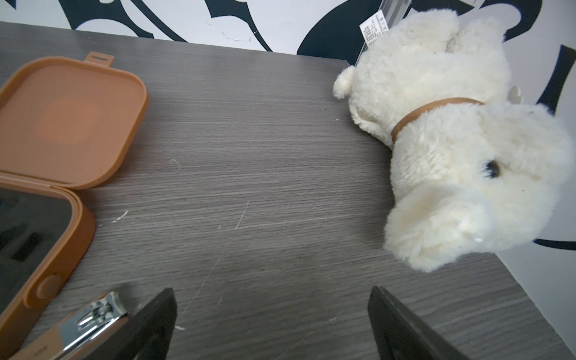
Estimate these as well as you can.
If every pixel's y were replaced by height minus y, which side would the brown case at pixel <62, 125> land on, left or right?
Left.
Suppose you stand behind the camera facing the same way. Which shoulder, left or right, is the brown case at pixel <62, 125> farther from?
Right.
